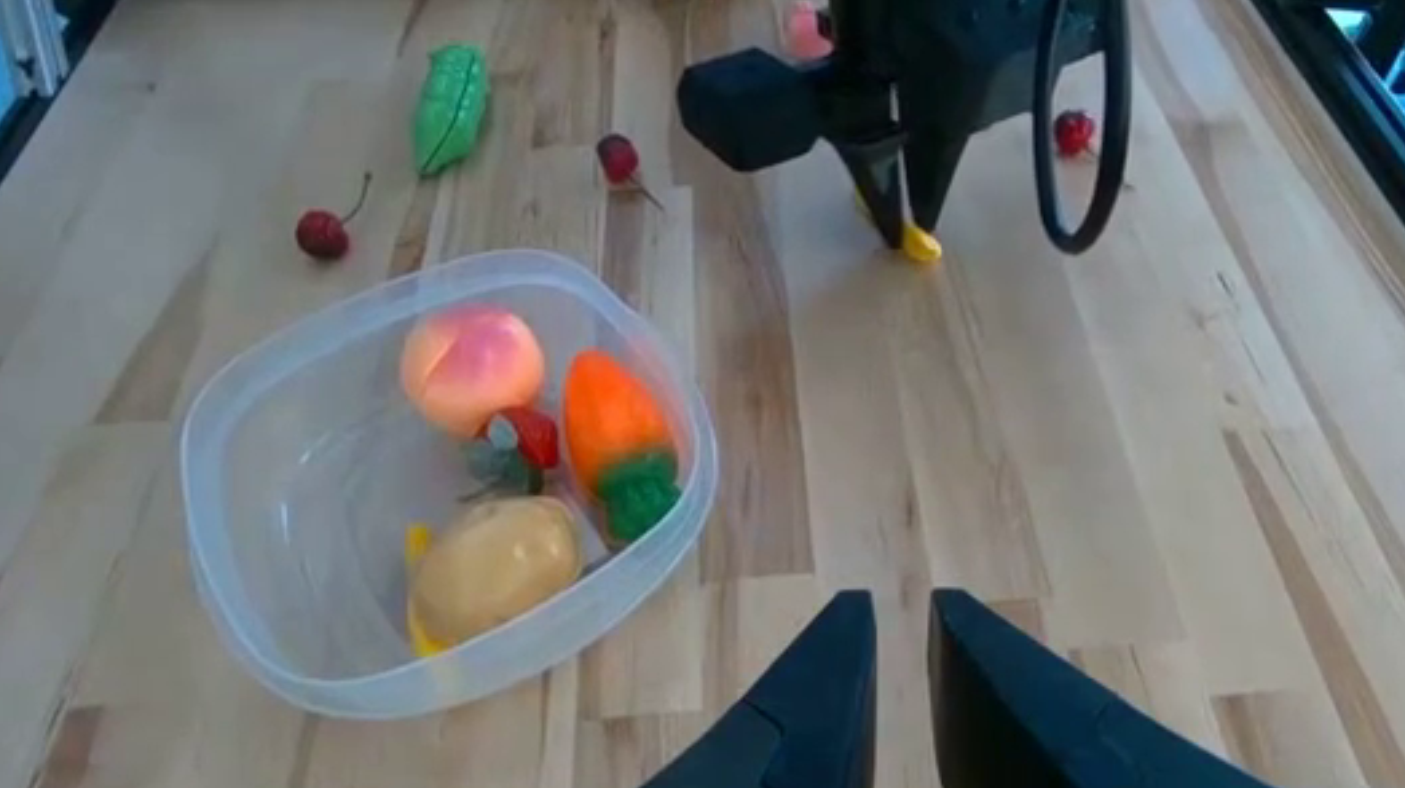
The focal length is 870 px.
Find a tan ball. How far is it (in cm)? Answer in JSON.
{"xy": [500, 553], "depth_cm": 28.9}
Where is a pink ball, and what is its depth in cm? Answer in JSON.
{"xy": [473, 365], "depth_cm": 32.1}
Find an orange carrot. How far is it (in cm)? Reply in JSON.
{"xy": [612, 419], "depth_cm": 32.1}
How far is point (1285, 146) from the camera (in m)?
0.478
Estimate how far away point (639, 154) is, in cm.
46.9
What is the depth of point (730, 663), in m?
0.313
